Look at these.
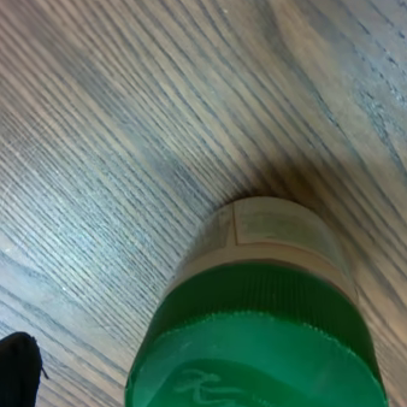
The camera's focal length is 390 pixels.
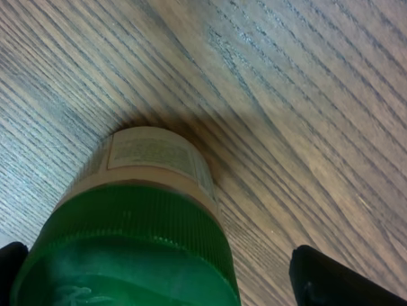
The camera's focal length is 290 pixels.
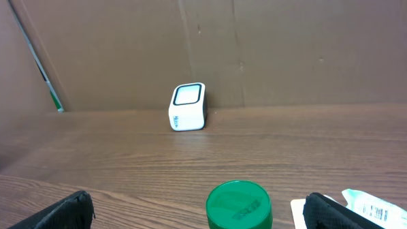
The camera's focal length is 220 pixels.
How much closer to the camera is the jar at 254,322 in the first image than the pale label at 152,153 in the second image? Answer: 1.2 inches
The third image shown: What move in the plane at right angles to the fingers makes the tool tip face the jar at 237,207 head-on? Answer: right 1.4 inches and down 3.8 inches
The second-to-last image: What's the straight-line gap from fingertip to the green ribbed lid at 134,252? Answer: 1.0 inches
